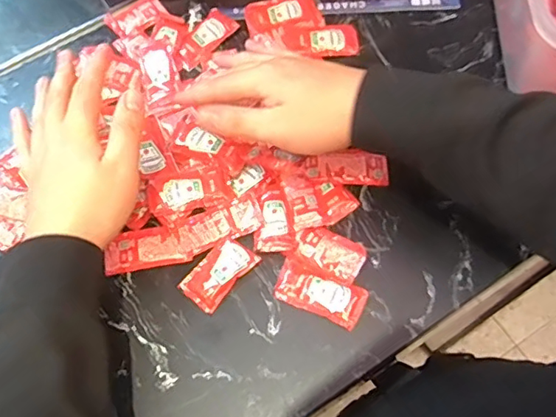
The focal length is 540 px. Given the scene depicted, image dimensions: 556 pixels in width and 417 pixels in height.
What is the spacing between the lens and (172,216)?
1.602ft

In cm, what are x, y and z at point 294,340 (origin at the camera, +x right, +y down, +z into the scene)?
(1.4, 10.9, 44.8)

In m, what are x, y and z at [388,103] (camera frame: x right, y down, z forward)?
(0.083, -0.079, 0.407)

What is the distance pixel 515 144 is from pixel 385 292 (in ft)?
0.542

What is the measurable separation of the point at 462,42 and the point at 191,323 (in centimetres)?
39.0

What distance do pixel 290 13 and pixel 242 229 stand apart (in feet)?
0.816

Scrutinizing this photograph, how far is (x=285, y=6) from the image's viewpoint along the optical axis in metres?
0.577

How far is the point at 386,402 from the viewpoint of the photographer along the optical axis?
41.7 centimetres

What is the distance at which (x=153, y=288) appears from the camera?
18.55 inches

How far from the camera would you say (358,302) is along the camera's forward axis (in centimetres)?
44.9

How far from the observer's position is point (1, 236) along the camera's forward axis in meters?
0.492

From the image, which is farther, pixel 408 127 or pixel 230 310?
pixel 230 310

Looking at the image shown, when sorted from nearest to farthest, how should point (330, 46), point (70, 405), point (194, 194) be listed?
point (70, 405) → point (194, 194) → point (330, 46)

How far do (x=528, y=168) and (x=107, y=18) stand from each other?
0.453 meters

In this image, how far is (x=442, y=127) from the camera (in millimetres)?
381

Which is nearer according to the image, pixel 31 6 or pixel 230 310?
pixel 230 310

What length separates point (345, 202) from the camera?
0.489 m

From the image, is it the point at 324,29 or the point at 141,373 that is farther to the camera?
the point at 324,29

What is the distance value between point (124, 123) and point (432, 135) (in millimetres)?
232

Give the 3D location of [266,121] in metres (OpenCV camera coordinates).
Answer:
(-0.009, -0.065, 0.409)

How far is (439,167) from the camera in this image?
397 millimetres

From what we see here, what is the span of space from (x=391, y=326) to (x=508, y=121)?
187mm

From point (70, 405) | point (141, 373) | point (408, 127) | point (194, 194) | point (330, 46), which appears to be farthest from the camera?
point (330, 46)
